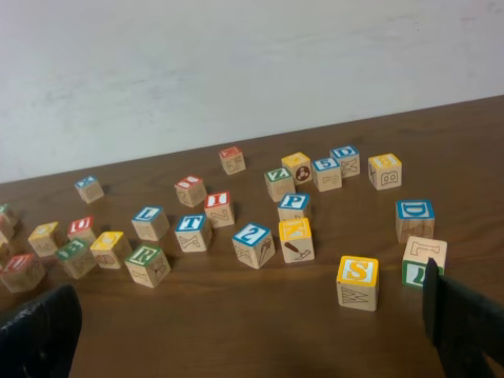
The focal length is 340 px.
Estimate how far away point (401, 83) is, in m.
0.56
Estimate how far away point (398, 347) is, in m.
0.25
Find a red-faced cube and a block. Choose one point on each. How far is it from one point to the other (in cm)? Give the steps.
Red-faced cube: pixel (219, 210), depth ≈ 40.3 cm
Block: pixel (359, 269), depth ≈ 27.7 cm
Gap across the image ≈ 13.0 cm
Depth gap = 40.3 − 27.7 = 12.6 cm
Distance = √(gap across the image² + depth gap²) = √(13.0² + 12.6²) = 18.1 cm
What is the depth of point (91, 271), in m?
0.40
